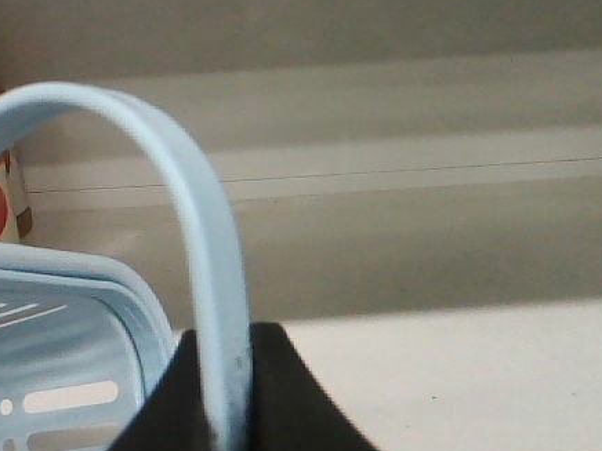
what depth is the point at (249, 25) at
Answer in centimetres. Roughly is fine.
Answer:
60
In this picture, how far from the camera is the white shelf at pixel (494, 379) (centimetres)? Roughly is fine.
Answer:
43
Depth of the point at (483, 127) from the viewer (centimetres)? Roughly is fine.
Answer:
68
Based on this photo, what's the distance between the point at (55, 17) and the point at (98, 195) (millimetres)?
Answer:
165
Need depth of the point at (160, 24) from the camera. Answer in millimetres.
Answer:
581
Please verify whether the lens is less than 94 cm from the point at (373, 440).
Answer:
Yes.
